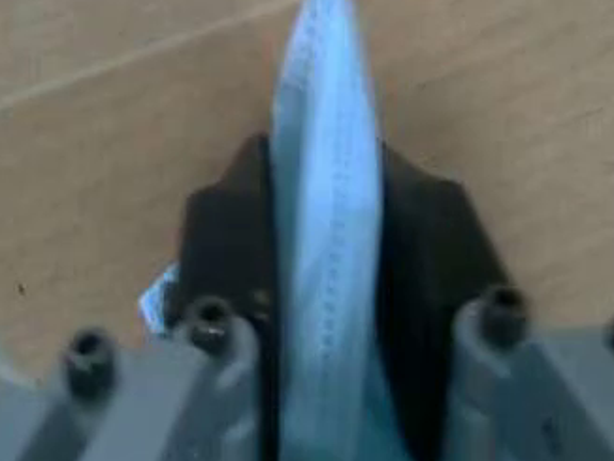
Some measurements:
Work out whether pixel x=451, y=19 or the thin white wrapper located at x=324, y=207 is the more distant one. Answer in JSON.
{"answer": "pixel x=451, y=19"}
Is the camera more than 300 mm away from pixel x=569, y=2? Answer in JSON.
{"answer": false}
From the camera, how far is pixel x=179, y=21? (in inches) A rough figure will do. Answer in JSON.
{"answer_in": 6}
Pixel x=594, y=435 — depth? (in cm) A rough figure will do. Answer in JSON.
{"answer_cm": 7}
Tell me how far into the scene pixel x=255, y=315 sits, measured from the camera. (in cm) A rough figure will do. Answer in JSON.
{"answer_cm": 9}
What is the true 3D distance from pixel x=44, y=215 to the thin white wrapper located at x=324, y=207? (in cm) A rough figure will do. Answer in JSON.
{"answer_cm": 7}
